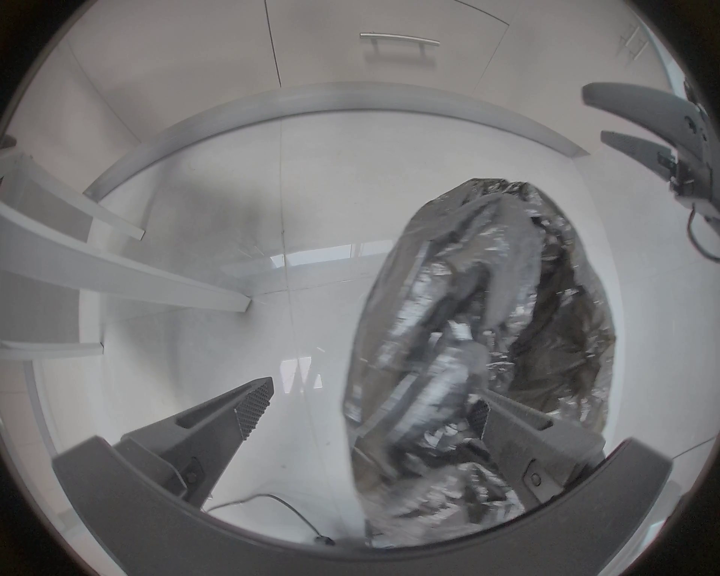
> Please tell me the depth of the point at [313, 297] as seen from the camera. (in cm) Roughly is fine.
32 cm.
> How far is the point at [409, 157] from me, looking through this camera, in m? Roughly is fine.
0.39 m.
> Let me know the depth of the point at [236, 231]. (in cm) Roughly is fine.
33 cm.
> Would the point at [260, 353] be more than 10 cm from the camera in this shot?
Yes.
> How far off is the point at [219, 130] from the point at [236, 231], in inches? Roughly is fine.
14 in.
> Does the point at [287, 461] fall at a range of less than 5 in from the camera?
No.
